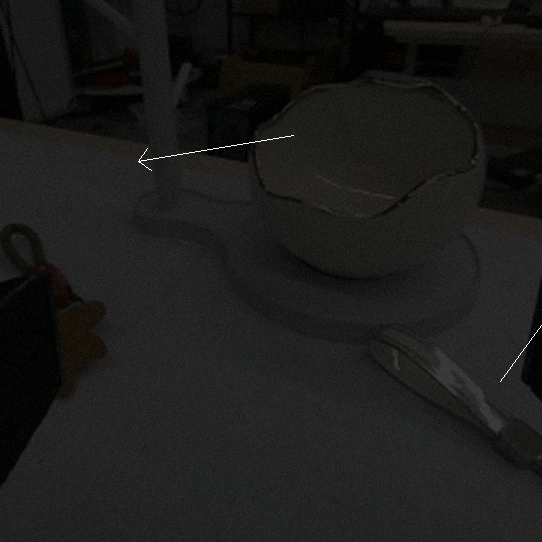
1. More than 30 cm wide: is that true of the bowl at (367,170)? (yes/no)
No.
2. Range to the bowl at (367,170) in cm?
34.0 cm.
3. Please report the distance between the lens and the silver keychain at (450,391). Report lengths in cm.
23.8 cm.
